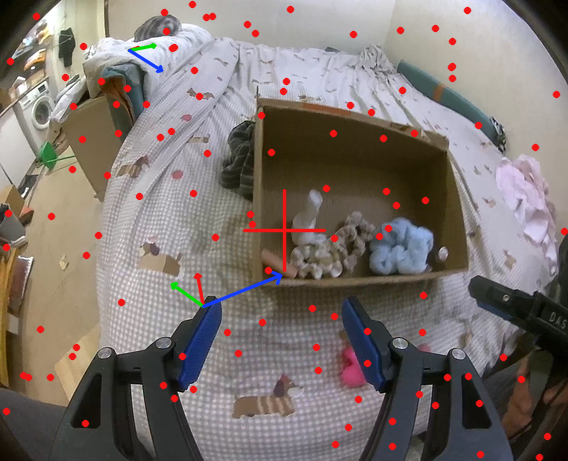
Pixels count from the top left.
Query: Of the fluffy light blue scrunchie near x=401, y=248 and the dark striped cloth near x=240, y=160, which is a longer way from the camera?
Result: The dark striped cloth.
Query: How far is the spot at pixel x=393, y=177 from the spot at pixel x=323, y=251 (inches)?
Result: Around 8.0 inches.
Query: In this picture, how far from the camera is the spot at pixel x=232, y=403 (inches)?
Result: Around 6.9 inches.
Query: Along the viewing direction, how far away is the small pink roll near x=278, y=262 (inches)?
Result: Around 10.2 inches.
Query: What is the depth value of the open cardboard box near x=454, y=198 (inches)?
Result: Around 9.5 inches.
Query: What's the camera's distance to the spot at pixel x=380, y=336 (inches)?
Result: Around 3.1 inches.
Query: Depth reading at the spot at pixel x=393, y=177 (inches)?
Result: Around 13.1 inches.
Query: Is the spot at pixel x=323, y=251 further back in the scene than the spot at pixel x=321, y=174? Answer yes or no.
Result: No.
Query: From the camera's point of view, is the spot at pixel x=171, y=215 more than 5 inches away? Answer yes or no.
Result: Yes.
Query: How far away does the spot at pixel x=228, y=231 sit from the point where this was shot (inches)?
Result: Around 11.4 inches.
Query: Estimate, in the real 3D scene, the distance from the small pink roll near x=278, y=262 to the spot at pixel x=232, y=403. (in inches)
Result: Around 6.7 inches.
